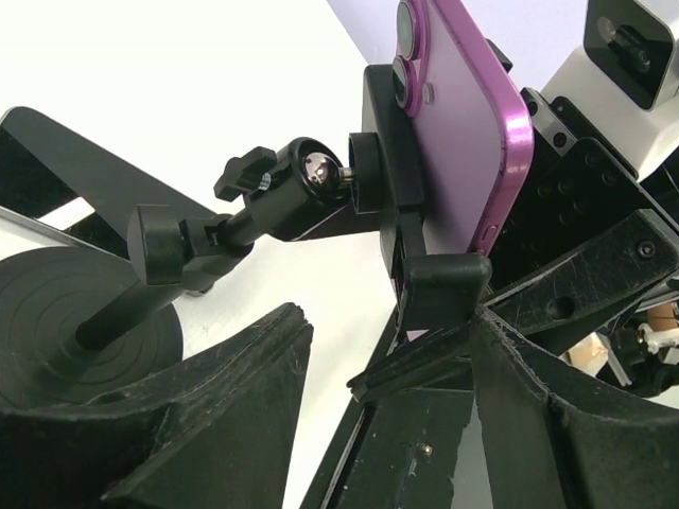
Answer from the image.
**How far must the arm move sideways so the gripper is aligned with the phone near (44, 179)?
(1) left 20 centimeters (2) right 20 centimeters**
(1)

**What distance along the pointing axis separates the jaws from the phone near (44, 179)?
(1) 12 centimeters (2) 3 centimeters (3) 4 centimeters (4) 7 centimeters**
(1)

